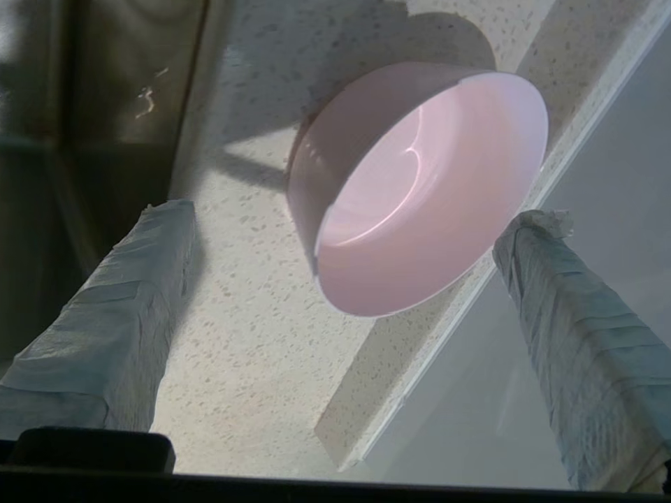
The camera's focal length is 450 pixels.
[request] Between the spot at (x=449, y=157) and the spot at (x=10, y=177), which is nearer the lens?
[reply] the spot at (x=449, y=157)
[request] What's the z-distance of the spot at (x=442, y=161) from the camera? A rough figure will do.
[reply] ~23 centimetres
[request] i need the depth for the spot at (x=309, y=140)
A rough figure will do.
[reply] ~19 centimetres
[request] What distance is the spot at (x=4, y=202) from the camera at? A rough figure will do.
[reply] ~31 centimetres
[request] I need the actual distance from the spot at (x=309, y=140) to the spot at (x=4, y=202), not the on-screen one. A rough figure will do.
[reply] ~26 centimetres
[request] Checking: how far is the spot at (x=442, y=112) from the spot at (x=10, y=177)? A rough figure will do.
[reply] ~31 centimetres
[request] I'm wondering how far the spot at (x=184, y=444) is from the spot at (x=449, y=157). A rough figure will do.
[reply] ~25 centimetres
